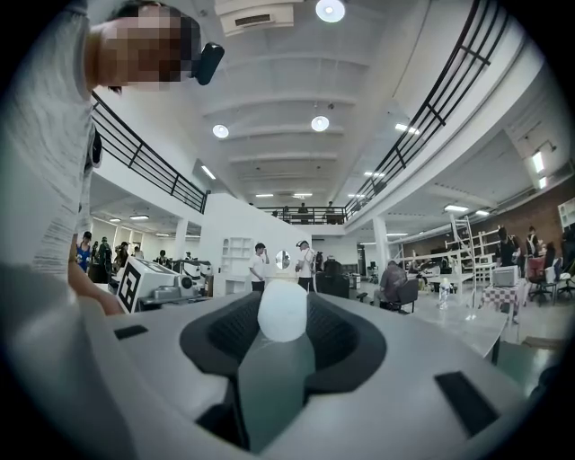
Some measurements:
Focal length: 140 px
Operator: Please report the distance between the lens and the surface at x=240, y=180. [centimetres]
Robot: That's 783.7 cm.
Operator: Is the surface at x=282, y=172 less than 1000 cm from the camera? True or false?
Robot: true
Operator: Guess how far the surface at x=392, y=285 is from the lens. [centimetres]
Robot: Estimated at 180.4 cm.
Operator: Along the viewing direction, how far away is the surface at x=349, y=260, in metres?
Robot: Somewhere near 6.223 m.
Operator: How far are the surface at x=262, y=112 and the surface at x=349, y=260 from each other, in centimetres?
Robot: Looks like 740.8 cm.
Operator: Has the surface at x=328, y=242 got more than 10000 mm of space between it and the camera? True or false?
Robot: false
